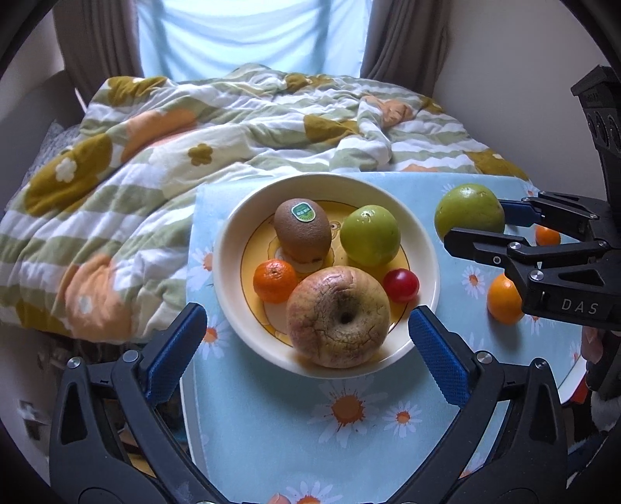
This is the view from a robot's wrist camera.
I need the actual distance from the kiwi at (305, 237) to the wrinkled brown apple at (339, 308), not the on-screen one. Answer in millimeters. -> Roughly 78 mm in a straight line.
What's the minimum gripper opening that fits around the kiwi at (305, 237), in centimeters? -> Roughly 4.7 cm.
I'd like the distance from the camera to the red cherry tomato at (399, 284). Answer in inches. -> 7.4 in, roughly.
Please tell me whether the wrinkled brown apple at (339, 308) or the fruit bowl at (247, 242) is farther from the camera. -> The fruit bowl.
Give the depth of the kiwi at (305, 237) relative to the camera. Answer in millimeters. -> Roughly 200 mm from the viewpoint.
